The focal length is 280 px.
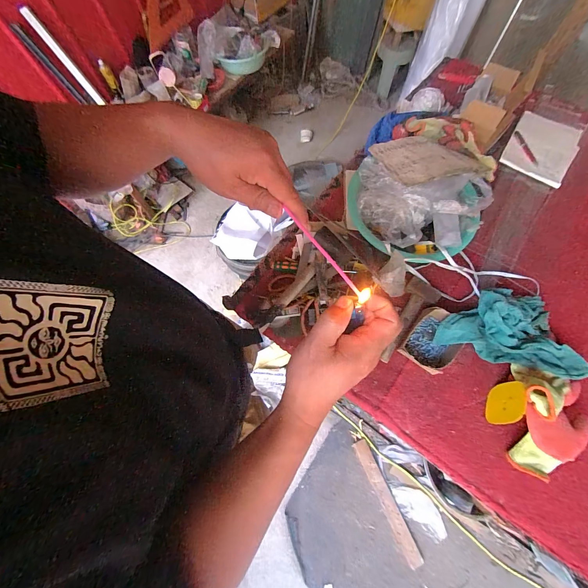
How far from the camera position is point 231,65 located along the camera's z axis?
1644 mm

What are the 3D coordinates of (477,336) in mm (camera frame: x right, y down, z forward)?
(407, 93, 612)

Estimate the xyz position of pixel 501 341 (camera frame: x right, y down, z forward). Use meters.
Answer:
(0.468, 0.107, 0.622)

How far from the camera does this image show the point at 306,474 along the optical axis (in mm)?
1326

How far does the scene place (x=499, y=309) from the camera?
0.614m

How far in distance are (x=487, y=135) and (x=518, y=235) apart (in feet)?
1.024

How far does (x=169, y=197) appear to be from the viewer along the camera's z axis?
1.897m

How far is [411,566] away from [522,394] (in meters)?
1.178

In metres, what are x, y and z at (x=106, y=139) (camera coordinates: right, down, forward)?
(-0.212, -0.175, 0.314)

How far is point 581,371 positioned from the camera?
58.0cm

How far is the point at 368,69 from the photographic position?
2086mm

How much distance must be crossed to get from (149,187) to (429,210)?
1851 mm

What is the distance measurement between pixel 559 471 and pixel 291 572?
120.7cm

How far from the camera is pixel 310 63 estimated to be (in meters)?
2.135

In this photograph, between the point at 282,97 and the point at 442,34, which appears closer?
the point at 442,34

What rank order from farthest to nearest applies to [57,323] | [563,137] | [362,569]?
[362,569], [563,137], [57,323]

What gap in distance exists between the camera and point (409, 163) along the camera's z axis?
676 millimetres

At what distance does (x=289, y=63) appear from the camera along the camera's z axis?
81.74 inches

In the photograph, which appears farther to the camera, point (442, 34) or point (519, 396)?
point (442, 34)

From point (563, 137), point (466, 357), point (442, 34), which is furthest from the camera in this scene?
point (442, 34)

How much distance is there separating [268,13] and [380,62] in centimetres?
87.7

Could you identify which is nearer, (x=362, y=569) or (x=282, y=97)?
(x=362, y=569)

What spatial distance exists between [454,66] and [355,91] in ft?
4.420
